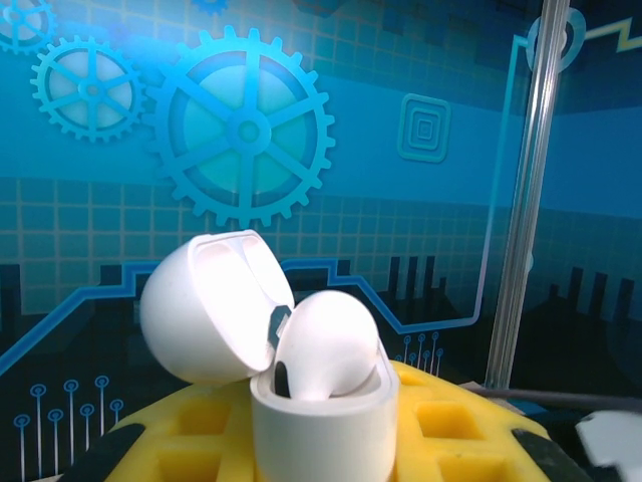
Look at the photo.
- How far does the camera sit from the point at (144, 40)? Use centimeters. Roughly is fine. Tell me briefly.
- Roughly 50 cm.
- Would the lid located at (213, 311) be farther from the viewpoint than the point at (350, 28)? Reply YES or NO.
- NO
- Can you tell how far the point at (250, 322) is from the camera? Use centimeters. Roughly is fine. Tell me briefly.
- Approximately 6 cm.
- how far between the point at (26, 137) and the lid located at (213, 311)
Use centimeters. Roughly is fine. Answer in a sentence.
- It's about 55 cm.
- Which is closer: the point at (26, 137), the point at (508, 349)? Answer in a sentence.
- I'd say the point at (26, 137).
